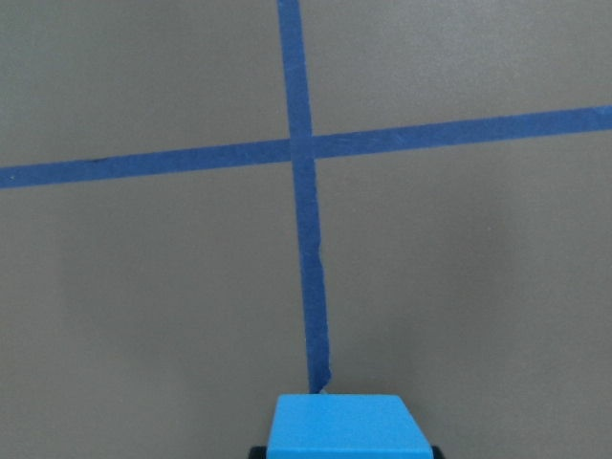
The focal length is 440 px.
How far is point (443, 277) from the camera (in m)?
0.18
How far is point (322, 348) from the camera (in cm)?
18.8
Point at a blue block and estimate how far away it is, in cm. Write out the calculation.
Position in the image: (321, 426)
Opposite edges: (273, 426), (418, 426)
Size in pixels = 418 - 273 = 145 px
Actual size ~ 4.8 cm
Depth = focal length * actual size / size in pixels = 440 * 4.8 / 145 = 14.6 cm
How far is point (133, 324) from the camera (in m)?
0.20
